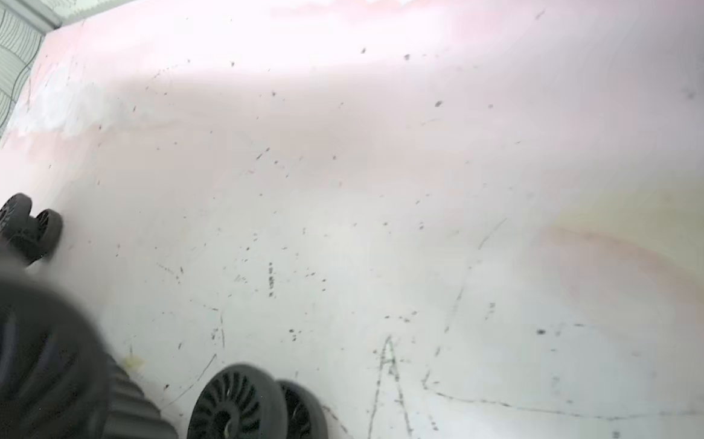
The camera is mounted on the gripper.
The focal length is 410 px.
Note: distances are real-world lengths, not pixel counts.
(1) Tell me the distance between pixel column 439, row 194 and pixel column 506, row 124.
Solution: roughly 0.040 m
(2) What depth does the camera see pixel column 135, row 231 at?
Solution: roughly 0.295 m
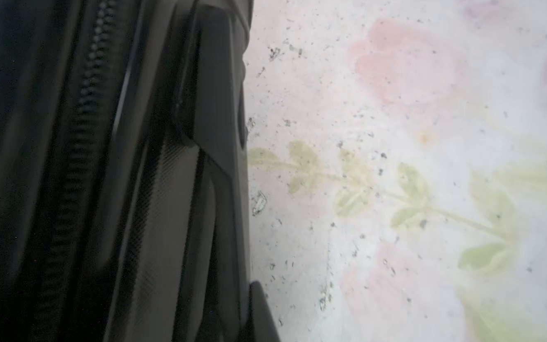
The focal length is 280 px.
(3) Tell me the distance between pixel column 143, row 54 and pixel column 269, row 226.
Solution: roughly 0.147 m
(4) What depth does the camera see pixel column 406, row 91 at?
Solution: roughly 0.192 m
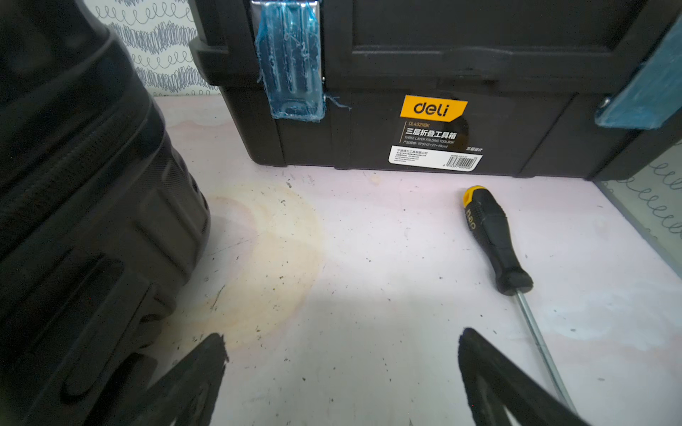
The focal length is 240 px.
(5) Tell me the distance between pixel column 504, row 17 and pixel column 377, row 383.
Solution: roughly 0.217 m
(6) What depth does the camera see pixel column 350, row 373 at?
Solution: roughly 0.147 m
